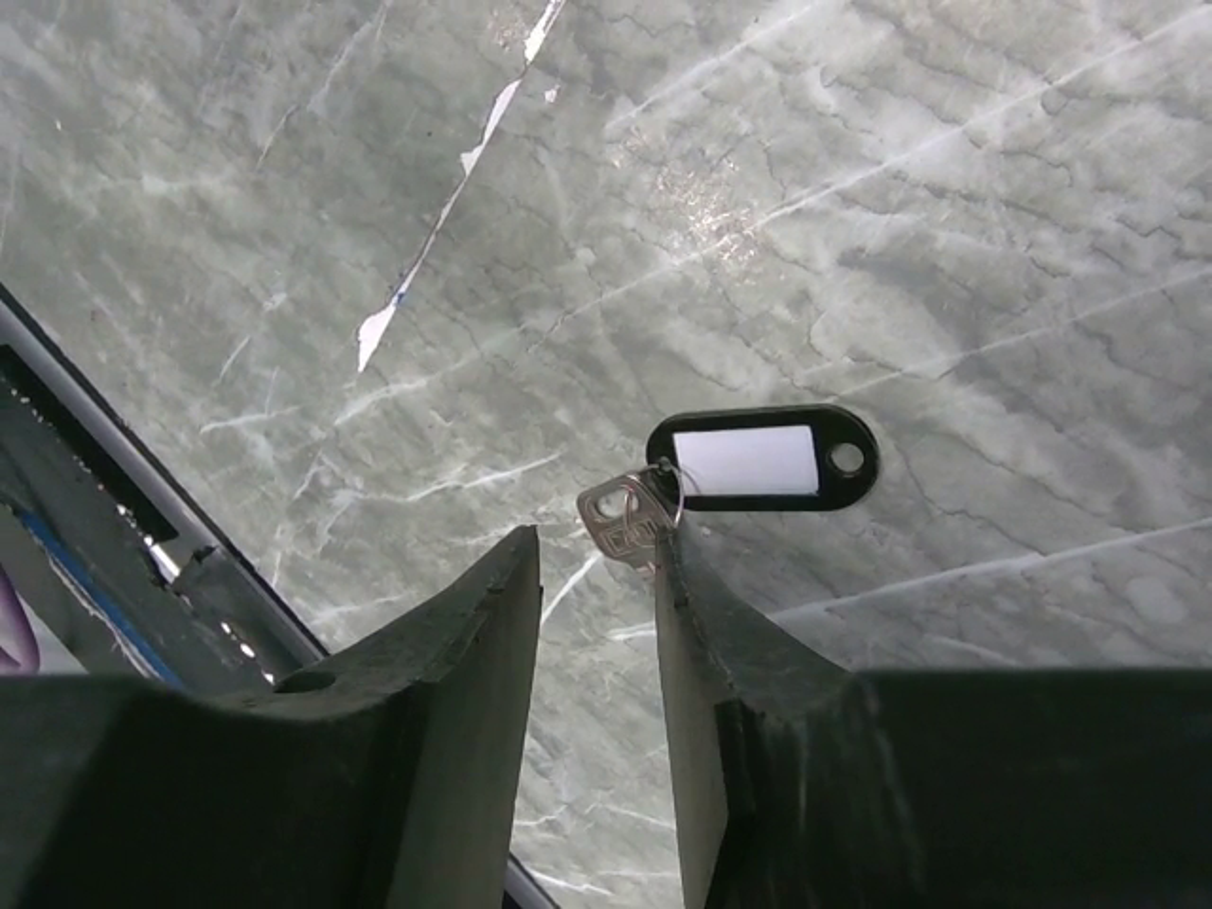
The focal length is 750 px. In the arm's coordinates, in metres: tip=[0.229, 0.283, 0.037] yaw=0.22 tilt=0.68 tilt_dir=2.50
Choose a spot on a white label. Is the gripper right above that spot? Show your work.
White label: at (726, 463)
Spot straight below the gripper: (648, 497)
Offset right in the picture ≈ 0.018 m
Offset up in the picture ≈ 0.012 m
Picture right, in the arm's axes = (cos(yaw), sin(yaw)) = (cos(0.22), sin(0.22)) = (0.976, 0.218)
Picture up, in the arm's axes = (-sin(yaw), cos(yaw)) = (-0.218, 0.976)
Move = offset right × picture right + offset up × picture up = 0.018 × (0.976, 0.218) + 0.012 × (-0.218, 0.976) = (0.015, 0.016) m
Goal = tip + move = (0.229, 0.283) + (0.015, 0.016) = (0.244, 0.299) m
Length of the move = √(0.015² + 0.016²) = 0.022 m
Lined up (within 0.02 m)? 0.022 ≥ 0.02, so no
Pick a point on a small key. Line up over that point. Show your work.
Small key: at (625, 512)
Spot straight below the gripper: (648, 497)
Offset right in the picture ≈ -0.005 m
Offset up in the picture ≈ -0.005 m
Picture right, in the arm's axes = (cos(yaw), sin(yaw)) = (cos(0.22), sin(0.22)) = (0.976, 0.218)
Picture up, in the arm's axes = (-sin(yaw), cos(yaw)) = (-0.218, 0.976)
Move = offset right × picture right + offset up × picture up = -0.005 × (0.976, 0.218) + (-0.005) × (-0.218, 0.976) = (-0.004, -0.006) m
Goal = tip + move = (0.229, 0.283) + (-0.004, -0.006) = (0.225, 0.277) m
Length of the move = √((-0.004)² + (-0.006)²) = 0.007 m
Lined up to begin with (within 0.02 m)? 0.007 < 0.02, so yes
